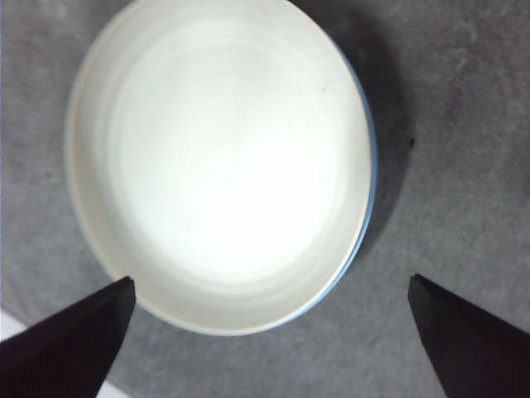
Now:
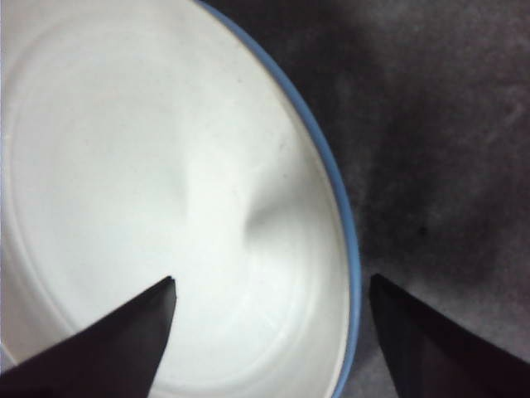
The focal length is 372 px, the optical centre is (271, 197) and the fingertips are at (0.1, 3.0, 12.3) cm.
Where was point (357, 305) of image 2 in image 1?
[373, 193]
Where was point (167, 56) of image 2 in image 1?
[252, 38]
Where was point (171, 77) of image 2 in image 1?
[253, 52]
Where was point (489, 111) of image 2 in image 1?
[447, 63]
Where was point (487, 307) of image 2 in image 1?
[453, 185]
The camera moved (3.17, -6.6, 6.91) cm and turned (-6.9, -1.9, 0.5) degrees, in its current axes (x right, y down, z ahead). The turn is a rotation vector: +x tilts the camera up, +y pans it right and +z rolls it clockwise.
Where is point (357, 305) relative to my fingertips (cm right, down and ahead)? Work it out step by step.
In image 1: (373, 193)
Lens distortion: small
Corrected for the turn = (373, 193) rotated by (6.9, 1.9, -0.5) degrees = (387, 147)
Disparity in y = 147 − 305 = -158 px
Pixels from centre = 147 − 197 = -50 px
Depth = (focal length × move down − pixels from centre × move ahead) ÷ disparity = (372 × (-6.6) − (-50) × 6.91) ÷ (-158) = (-2455.2 − (-345.5)) ÷ (-158) = -2109.7 ÷ (-158) = 13.4 cm
Right of the camera = (x − centre x) × depth ÷ focal length = (357 − 271) × 13.4 ÷ 372 = 3.1 cm
Down from the camera = (y − centre y) × depth ÷ focal length = (305 − 197) × 13.4 ÷ 372 = 3.9 cm
From the fingertips = (right, down, depth) − fingertips = (3.1, 3.9, 13.4) − (0.1, 3.0, 12.3) = (3.0, 0.9, 1.1) cm
Between the fingers? maybe
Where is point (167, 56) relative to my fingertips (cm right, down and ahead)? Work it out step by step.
In image 1: (252, 38)
Lens distortion: small
Corrected for the turn = (252, 38) rotated by (6.9, 1.9, -0.5) degrees = (262, -18)
Disparity in x = 262 − 167 = 95 px
Pixels from centre = 262 − 271 = -9 px
Depth = (focal length × move right − pixels from centre × move ahead) ÷ disparity = (372 × 3.17 − (-9) × 6.91) ÷ 95 = (1179.24 − (-62.19)) ÷ 95 = 1241.43 ÷ 95 = 13.1 cm
Right of the camera = (x − centre x) × depth ÷ focal length = (167 − 271) × 13.1 ÷ 372 = -3.7 cm
Down from the camera = (y − centre y) × depth ÷ focal length = (56 − 197) × 13.1 ÷ 372 = -5.0 cm
From the fingertips = (right, down, depth) − fingertips = (-3.7, -5.0, 13.1) − (0.1, 3.0, 12.3) = (-3.8, -8.0, 0.8) cm
Between the fingers? no
